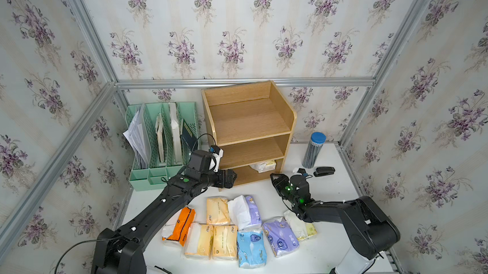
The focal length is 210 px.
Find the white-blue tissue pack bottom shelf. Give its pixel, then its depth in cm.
(243, 209), 87.6 cm
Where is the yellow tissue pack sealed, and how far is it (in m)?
(224, 241), 0.821 m
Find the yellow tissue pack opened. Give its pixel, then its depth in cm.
(199, 239), 82.0 cm
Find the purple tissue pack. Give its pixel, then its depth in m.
(282, 241), 0.819 m
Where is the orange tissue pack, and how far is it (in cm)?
(186, 220), 85.6 cm
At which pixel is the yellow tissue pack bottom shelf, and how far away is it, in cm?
(217, 210), 90.3 cm
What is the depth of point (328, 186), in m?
1.079
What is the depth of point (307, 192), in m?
0.750
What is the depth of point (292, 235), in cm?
83.8
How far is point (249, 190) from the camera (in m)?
1.035
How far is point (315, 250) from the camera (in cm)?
85.0
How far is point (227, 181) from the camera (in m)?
0.739
